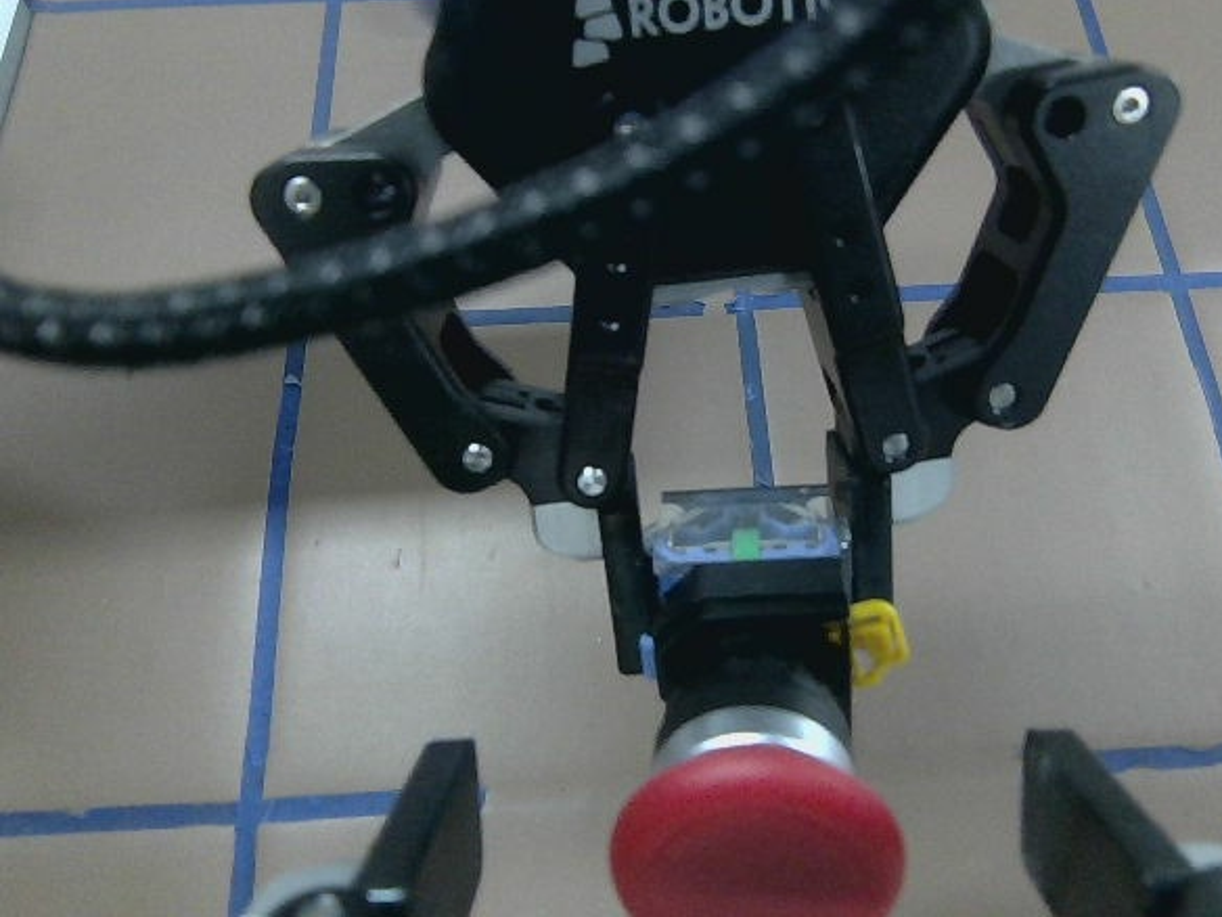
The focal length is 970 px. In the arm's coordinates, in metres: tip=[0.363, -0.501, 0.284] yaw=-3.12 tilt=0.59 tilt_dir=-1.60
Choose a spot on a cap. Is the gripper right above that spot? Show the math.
Cap: at (758, 851)
Going straight down, the gripper lands at: (745, 765)
Offset right in the image ≈ -0.002 m
Offset up in the image ≈ -0.014 m
Image right, in the arm's axes = (cos(yaw), sin(yaw)) = (cos(-3.12), sin(-3.12)) = (-1.000, -0.022)
Image up, in the arm's axes = (-sin(yaw), cos(yaw)) = (0.022, -1.000)
Move = offset right * image right + offset up * image up = -0.002 * (-1.000, -0.022) + (-0.014) * (0.022, -1.000) = (0.002, 0.014) m
Target = tip + move = (0.363, -0.501) + (0.002, 0.014) = (0.365, -0.487) m
Distance to move = sqrt(0.002^2 + 0.014^2) = 0.014 m
Lined up (within 0.02 m)? 0.014 < 0.02, so yes
